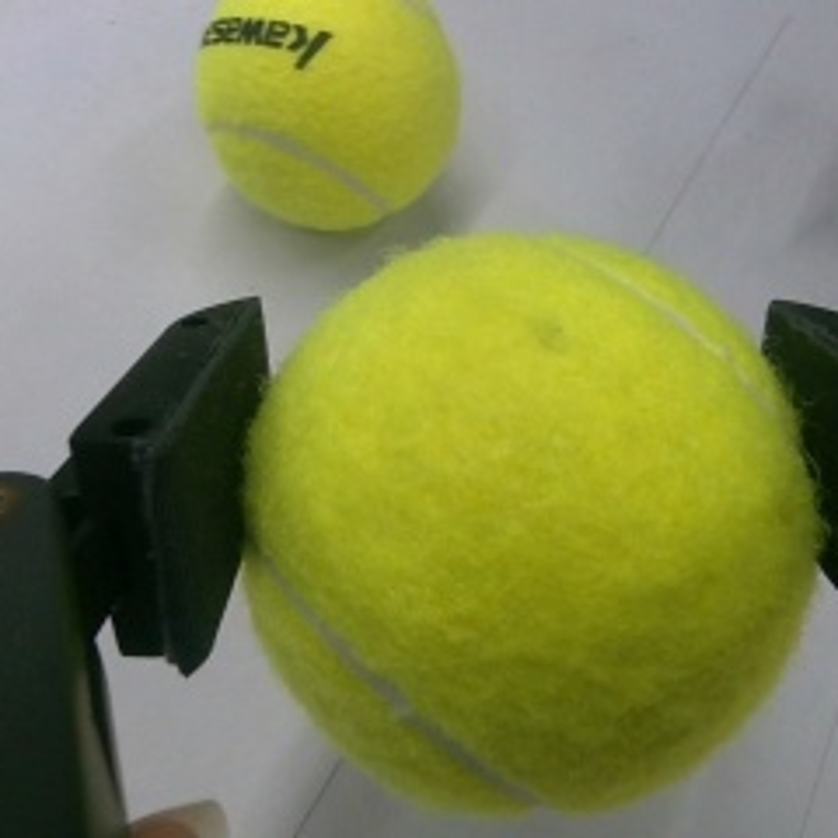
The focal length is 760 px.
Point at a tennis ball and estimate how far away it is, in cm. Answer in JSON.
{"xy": [528, 494], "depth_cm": 7.7}
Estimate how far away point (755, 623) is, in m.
0.082
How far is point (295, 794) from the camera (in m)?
0.152
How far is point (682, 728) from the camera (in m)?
0.081
